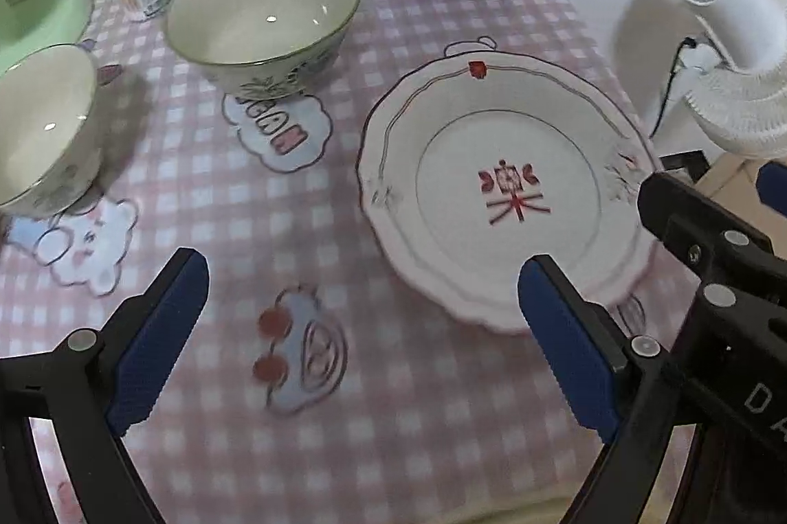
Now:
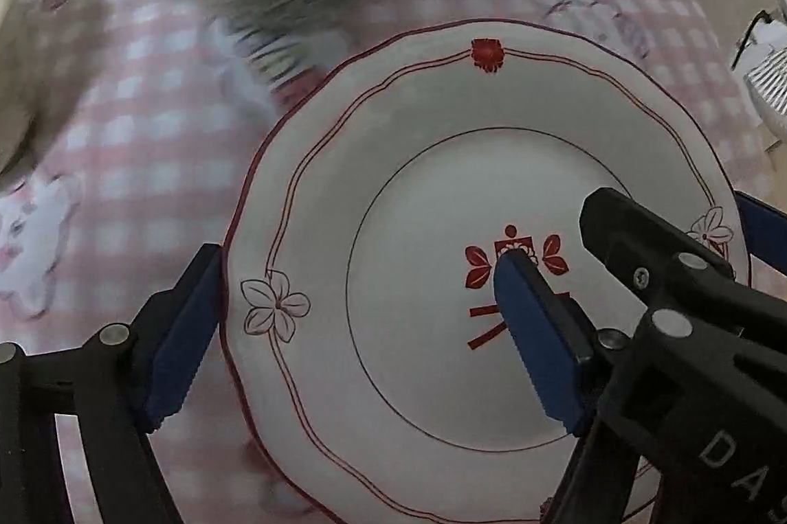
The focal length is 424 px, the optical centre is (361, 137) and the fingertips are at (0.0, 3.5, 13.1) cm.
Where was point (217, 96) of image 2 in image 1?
[236, 144]
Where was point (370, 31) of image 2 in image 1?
[331, 99]
